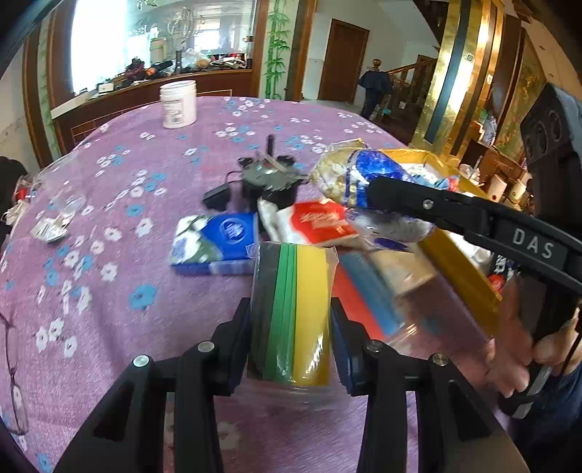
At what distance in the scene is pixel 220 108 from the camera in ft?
1.685

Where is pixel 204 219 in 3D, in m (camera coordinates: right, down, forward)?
(-0.075, -0.022, 0.185)

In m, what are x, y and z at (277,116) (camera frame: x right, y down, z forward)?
(-0.032, -0.332, 0.512)

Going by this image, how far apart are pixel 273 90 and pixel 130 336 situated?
1434 mm

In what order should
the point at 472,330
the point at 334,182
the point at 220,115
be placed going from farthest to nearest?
the point at 220,115 → the point at 472,330 → the point at 334,182

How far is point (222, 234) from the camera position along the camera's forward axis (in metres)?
0.176

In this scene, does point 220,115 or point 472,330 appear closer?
point 472,330

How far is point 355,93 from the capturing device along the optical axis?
13.539 ft

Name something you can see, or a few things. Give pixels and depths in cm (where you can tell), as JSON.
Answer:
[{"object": "blue tissue pack", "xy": [218, 240], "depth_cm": 17.2}, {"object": "white jar", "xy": [178, 104], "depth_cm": 37.4}, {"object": "cable", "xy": [228, 176]}, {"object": "purple flowered tablecloth", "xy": [109, 226], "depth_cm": 19.7}, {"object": "red-and-white pack", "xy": [313, 222], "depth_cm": 18.3}]

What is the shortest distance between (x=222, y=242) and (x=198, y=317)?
0.204 ft

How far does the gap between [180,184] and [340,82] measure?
5.208 m

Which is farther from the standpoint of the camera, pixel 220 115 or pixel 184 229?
pixel 220 115

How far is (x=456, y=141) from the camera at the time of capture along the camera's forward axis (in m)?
1.535

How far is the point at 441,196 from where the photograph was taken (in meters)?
0.088

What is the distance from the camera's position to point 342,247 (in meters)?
0.202

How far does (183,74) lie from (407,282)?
4.125ft

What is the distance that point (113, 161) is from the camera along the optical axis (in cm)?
30.3

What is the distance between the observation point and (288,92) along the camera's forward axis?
3.758 ft
